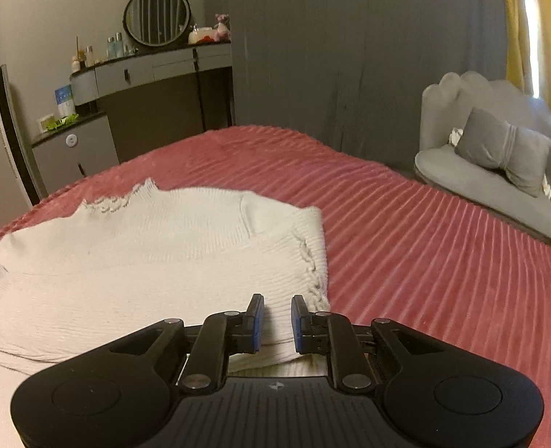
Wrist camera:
### Now find how far the point at (216, 52) is from the point at (259, 192). (in centimeters) A rough figure will do. Digits only.
135

### In this picture, how far from the camera is the point at (259, 192) in centimeters? A rough figure will do. Digits only.
30

### Not the pixel distance, the real one: how far is the point at (475, 311) from the point at (418, 118) in centimeters? A rough figure will do. Digits only.
90

### please estimate depth for the point at (475, 311)
(in centimeters) A rough figure will do. Digits only.
17

### What's the spatial distance between the point at (306, 38) and the point at (391, 338) in centimeters? A rough figure will do. Digits only.
123

### The point at (418, 118) further away than the point at (464, 92)? Return a boolean.
True

